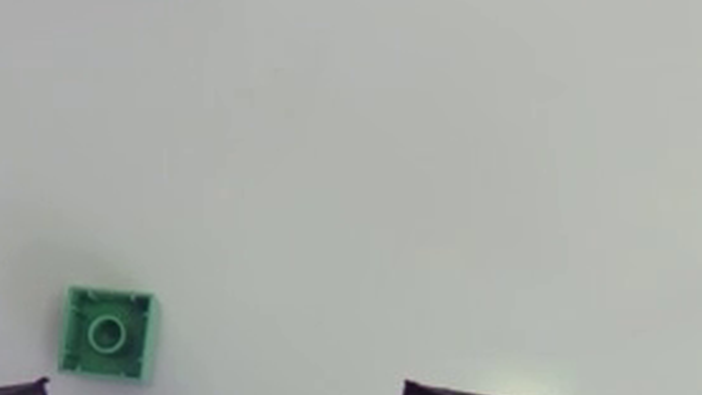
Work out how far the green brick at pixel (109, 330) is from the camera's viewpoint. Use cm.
The camera is separated from the green brick at pixel (109, 330) by 18.7 cm.
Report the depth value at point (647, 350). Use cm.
From the lens, point (647, 350) is about 24.0 cm away.
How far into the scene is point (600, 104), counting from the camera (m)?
Point (600, 104) is at a depth of 0.288 m.
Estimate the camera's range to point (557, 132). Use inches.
Point (557, 132) lies at roughly 10.8 in from the camera.
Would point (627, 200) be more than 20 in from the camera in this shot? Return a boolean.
false
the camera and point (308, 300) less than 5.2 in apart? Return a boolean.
false
